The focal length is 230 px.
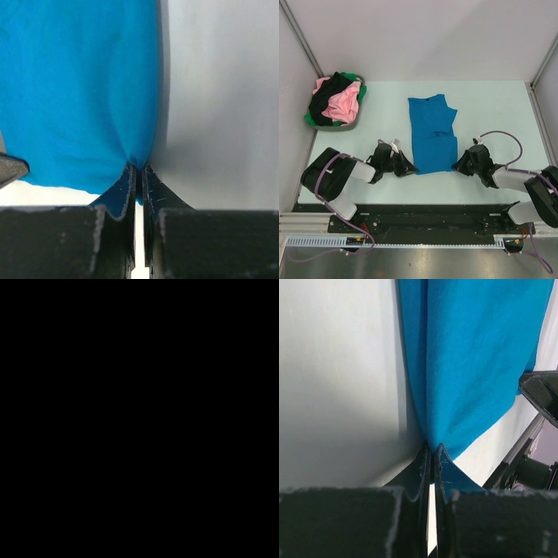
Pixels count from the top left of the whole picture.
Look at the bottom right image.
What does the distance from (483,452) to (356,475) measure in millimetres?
200

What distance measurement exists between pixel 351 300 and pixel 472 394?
0.097 meters

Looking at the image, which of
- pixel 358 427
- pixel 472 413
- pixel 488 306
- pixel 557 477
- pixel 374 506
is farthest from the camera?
pixel 557 477

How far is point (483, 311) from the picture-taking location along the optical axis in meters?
0.126

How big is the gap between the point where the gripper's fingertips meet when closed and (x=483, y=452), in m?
0.148

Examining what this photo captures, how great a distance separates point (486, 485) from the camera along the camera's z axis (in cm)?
35.5

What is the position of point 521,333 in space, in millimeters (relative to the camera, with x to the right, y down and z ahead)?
(85, -70, 181)

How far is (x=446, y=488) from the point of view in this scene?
7.5 cm

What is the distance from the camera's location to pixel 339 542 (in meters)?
0.031

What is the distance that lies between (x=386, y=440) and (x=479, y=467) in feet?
0.638

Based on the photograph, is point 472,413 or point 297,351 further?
point 472,413

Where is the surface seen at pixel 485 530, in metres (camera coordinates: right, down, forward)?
(0.009, 0.015, 0.030)

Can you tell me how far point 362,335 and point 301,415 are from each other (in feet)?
0.119

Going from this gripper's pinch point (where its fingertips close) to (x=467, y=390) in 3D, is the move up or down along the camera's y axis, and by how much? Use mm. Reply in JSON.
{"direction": "up", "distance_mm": 37}

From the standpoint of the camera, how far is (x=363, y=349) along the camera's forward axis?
90 mm

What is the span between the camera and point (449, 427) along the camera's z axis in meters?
0.142

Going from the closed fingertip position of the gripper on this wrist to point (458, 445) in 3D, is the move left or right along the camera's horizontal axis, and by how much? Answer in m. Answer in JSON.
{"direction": "right", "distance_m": 0.020}

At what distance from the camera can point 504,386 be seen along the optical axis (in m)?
0.196

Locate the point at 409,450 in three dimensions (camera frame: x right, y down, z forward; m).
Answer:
(-0.005, 0.019, 0.137)

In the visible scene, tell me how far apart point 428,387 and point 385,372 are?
2.3cm

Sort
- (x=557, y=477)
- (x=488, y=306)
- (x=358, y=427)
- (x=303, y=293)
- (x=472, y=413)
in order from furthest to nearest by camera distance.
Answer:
(x=557, y=477) → (x=472, y=413) → (x=488, y=306) → (x=358, y=427) → (x=303, y=293)

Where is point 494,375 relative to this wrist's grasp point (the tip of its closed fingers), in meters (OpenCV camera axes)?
(0.050, -0.052, 0.023)

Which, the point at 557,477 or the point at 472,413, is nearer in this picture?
the point at 472,413

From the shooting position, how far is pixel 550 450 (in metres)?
0.737

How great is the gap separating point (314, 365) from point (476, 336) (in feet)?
0.298

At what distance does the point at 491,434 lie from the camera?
0.280m

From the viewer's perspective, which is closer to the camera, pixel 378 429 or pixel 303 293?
pixel 303 293
